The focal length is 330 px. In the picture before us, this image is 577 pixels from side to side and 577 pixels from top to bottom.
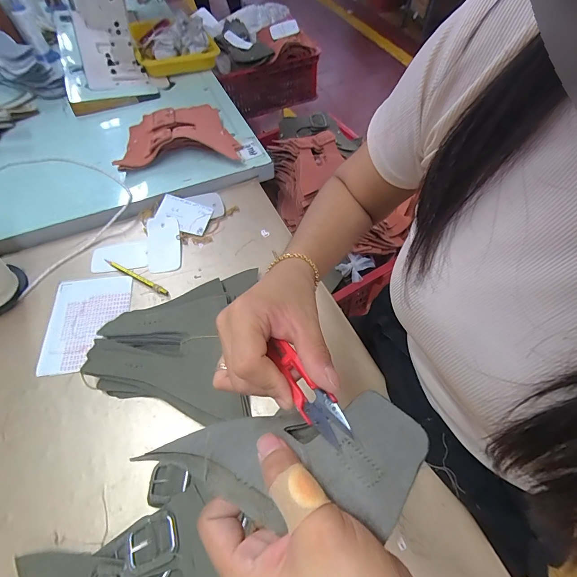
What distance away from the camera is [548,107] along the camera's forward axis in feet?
0.56

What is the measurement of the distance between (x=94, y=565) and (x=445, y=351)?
15.74 inches

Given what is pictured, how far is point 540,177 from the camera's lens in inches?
7.26

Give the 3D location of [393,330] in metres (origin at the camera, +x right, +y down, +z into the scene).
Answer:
(0.138, 0.056, 0.434)

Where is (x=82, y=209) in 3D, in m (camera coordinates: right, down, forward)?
(-0.354, -0.136, 0.566)

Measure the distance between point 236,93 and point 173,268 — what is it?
39.37 inches

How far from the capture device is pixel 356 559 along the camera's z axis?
0.14 metres

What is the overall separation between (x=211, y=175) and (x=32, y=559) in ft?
1.88

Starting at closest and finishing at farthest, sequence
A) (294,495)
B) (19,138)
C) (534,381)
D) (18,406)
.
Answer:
(294,495) < (534,381) < (18,406) < (19,138)

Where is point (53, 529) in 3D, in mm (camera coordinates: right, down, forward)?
(-253, 260, 355)

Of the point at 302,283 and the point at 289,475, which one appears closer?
the point at 289,475

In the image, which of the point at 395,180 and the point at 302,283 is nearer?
the point at 302,283

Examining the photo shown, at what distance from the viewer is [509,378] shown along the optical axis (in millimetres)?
213

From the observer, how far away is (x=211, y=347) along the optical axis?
0.42 m

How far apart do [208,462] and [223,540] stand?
0.04m

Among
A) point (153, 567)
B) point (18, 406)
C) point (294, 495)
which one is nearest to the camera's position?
point (294, 495)

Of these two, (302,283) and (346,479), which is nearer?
(346,479)

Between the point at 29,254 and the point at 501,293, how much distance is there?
2.175ft

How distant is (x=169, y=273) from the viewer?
0.53 m

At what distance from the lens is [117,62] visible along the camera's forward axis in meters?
0.75

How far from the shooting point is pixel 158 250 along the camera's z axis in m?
0.55

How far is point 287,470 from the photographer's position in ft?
0.53

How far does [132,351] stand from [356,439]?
0.33 meters
